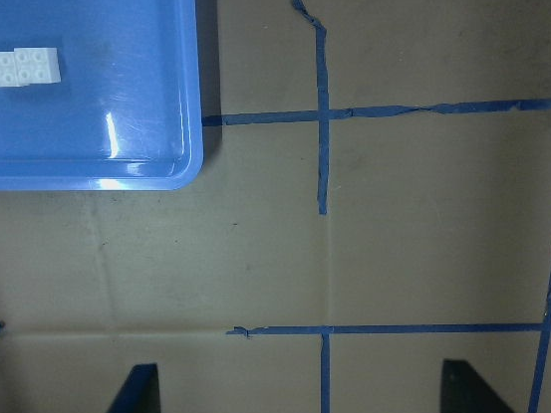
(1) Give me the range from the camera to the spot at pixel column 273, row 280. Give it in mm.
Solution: That's 507 millimetres.
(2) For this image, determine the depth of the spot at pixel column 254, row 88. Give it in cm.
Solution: Roughly 44.3 centimetres from the viewpoint.
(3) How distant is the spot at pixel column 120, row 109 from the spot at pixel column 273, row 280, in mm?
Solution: The distance is about 238 millimetres.
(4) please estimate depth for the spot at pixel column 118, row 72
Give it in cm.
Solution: Somewhere near 44.3 centimetres.
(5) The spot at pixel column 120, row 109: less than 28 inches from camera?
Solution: yes
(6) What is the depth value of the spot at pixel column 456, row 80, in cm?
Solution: Estimated at 43.3 centimetres.
